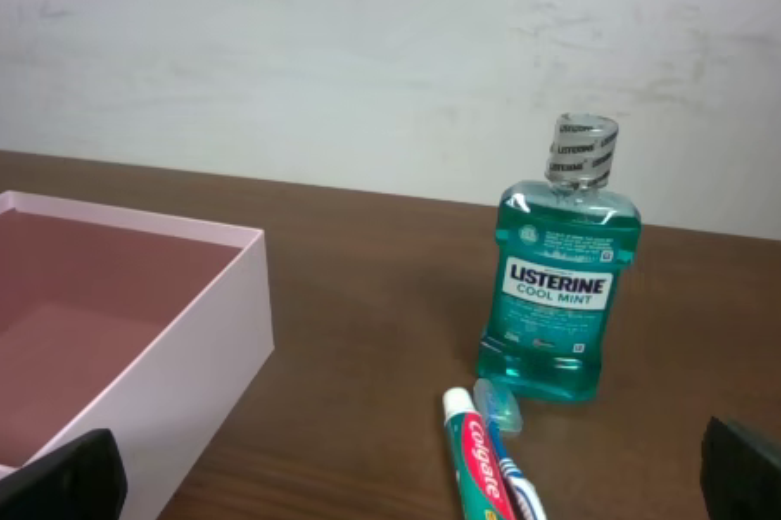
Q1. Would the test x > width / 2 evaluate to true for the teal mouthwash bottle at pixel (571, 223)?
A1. yes

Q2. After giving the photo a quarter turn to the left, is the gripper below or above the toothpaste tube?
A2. below

